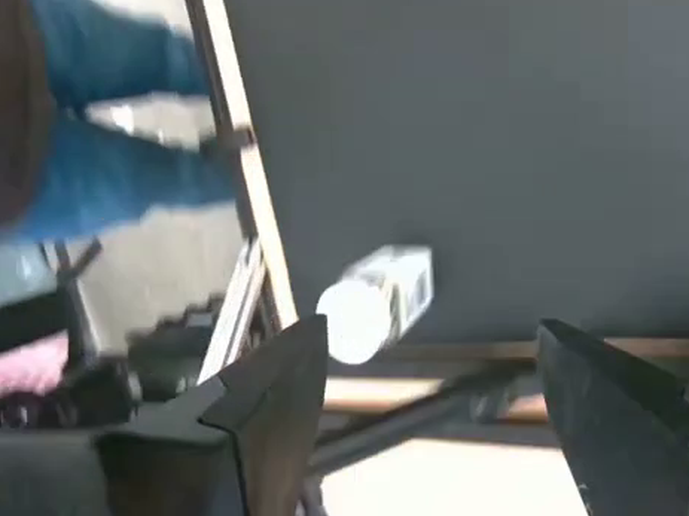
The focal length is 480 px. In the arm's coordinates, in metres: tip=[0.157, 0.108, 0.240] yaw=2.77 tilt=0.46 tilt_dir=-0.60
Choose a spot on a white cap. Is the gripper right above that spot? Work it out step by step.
White cap: pixel (354, 304)
Where the gripper would land: (566, 196)
Gap right in the picture ~ -0.103 m
Gap up in the picture ~ -0.057 m
Picture right, in the arm's axes = (cos(yaw), sin(yaw)) = (cos(2.77), sin(2.77)) = (-0.932, 0.363)
Picture up, in the arm's axes = (-sin(yaw), cos(yaw)) = (-0.363, -0.932)
Move = gap right * picture right + gap up * picture up = -0.103 * (-0.932, 0.363) + (-0.057) * (-0.363, -0.932) = (0.117, 0.016) m
Target = tip + move = (0.157, 0.108) + (0.117, 0.016) = (0.274, 0.124) m
Distance to move = sqrt(0.117**2 + 0.016**2) = 0.118 m
Lined up (within 0.02 m)? 0.118 >= 0.02, so no
